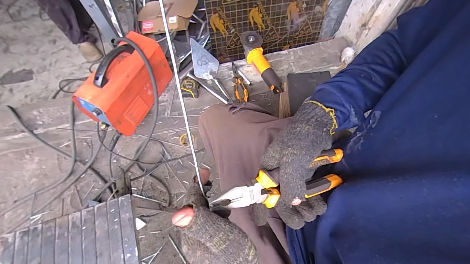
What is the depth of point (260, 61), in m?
0.881
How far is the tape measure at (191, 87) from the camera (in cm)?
88.1
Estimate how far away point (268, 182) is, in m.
0.277
